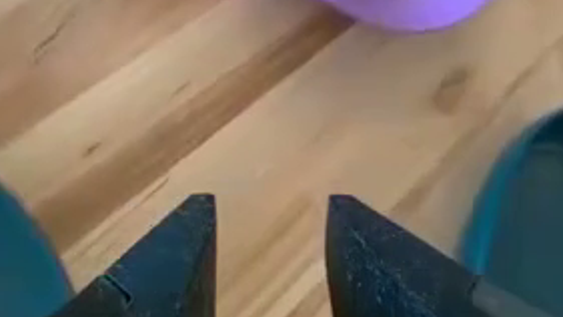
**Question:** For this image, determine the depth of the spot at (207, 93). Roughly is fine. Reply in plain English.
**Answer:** The camera is 26 centimeters from the spot at (207, 93).

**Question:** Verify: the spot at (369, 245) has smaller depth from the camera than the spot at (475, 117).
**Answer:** yes

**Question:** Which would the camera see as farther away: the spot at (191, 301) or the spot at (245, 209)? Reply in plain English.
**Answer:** The spot at (245, 209) is deeper.

